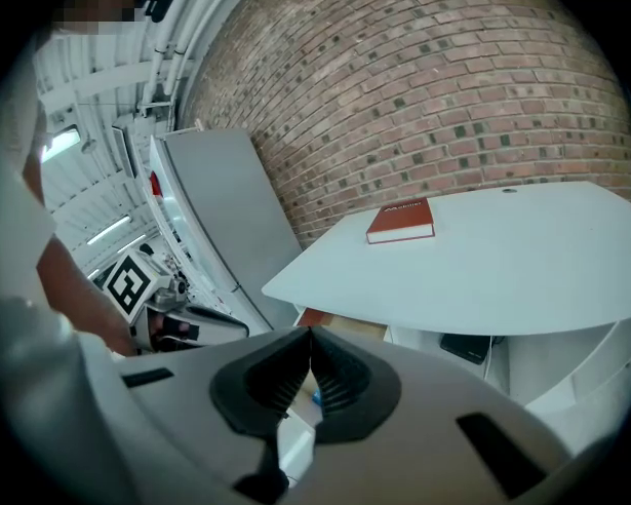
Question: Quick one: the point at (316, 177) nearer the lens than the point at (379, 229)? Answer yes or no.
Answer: No

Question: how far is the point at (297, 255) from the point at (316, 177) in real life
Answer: Roughly 51.6cm

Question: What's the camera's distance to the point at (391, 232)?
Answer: Roughly 36.9cm

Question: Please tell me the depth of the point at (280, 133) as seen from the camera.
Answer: Roughly 76.6cm

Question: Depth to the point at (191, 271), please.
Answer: Roughly 95.7cm

